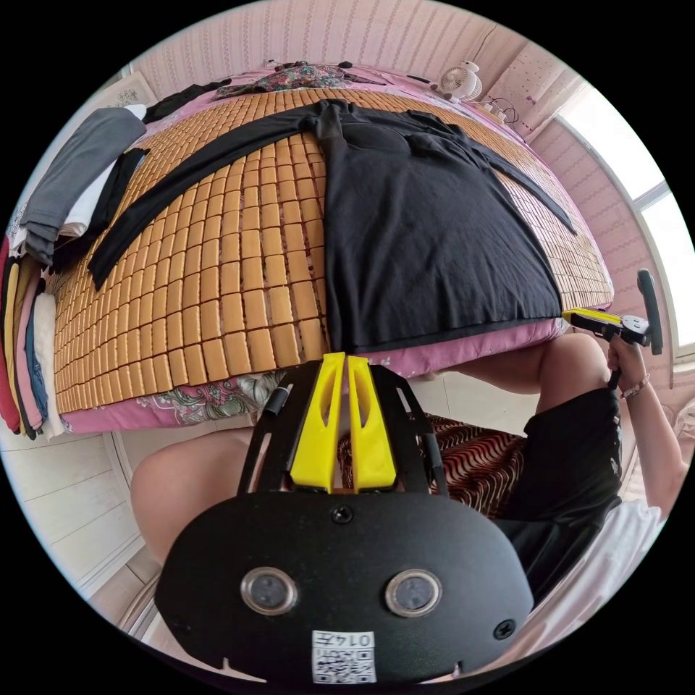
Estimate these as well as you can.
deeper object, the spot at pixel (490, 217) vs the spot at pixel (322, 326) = The spot at pixel (490, 217)
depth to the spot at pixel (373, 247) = 0.24 m
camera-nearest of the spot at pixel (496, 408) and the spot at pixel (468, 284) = The spot at pixel (468, 284)
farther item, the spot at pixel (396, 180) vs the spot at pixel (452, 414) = The spot at pixel (452, 414)
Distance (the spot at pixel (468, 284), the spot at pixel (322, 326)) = 0.22 m
